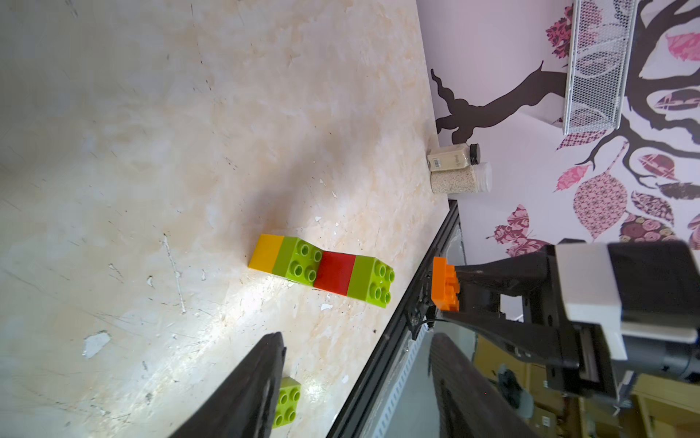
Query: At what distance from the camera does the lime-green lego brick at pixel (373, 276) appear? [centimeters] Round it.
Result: The camera is 19 centimeters from the lime-green lego brick at pixel (373, 276).
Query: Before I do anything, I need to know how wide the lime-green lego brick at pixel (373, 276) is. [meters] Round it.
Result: 0.03 meters, roughly.
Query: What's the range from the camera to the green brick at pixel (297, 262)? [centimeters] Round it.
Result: Depth: 20 centimeters.
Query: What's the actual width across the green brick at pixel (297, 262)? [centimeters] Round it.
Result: The green brick at pixel (297, 262): about 4 centimeters.
